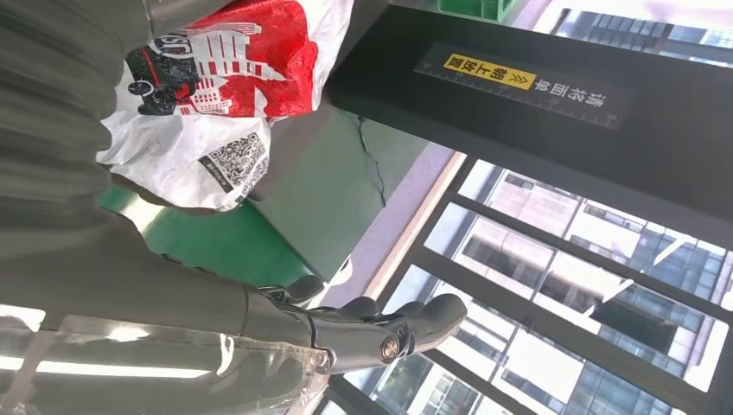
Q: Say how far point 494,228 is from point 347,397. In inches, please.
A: 67.4in
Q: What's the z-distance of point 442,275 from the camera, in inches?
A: 114.3in
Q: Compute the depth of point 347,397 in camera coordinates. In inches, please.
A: 104.3in
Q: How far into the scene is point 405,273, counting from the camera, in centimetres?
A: 296.2cm
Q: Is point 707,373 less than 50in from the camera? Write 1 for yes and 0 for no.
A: 0
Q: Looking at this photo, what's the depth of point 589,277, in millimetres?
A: 2656mm
